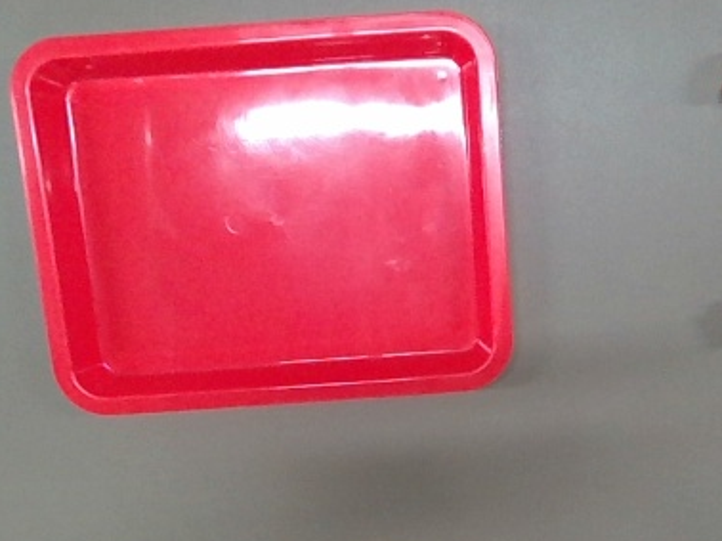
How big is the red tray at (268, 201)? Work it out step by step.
True size ≈ 33.0 cm
Edges: (32, 229), (501, 197)
Size in pixels = √((501 - 32)² + (229 - 197)²) = 470 px
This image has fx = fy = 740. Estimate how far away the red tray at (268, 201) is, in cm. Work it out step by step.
Depth = focal length · true size / size in pixels = 740 · 33.0 / 470 = 52.0 cm
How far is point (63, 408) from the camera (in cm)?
56.4
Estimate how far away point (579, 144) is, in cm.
54.1
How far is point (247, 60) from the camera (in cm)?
51.9
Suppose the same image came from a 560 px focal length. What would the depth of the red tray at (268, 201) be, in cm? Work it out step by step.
Depth = focal length · true size / size in pixels = 560 · 33.0 / 470 = 39.3 cm
